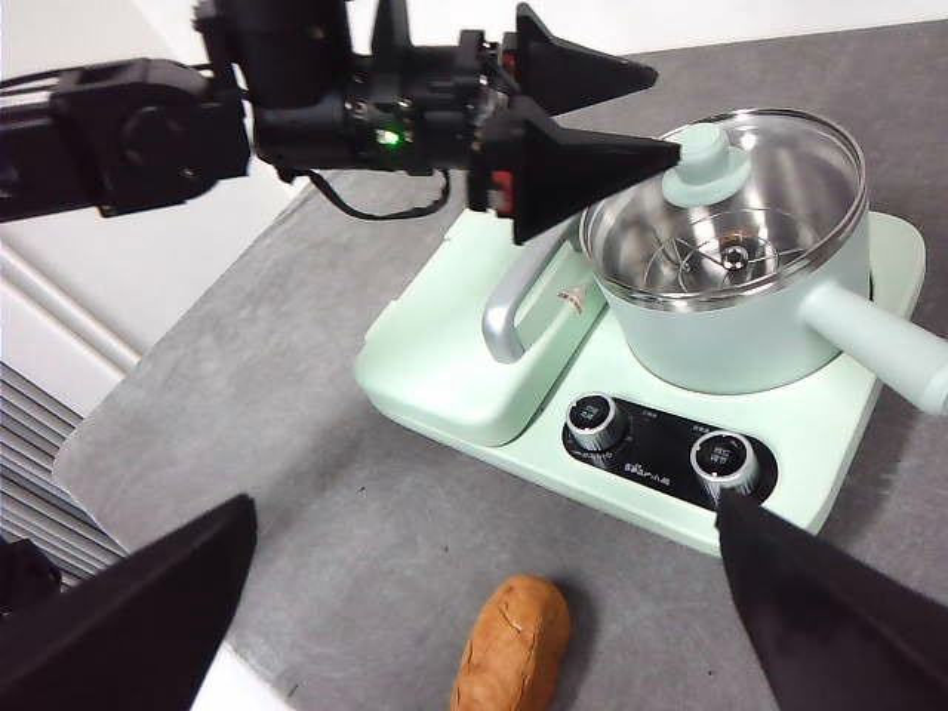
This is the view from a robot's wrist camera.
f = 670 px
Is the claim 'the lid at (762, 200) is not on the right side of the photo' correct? no
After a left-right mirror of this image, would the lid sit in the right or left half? left
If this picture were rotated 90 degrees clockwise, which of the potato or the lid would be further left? the potato
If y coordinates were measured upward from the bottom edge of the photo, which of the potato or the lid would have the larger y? the lid
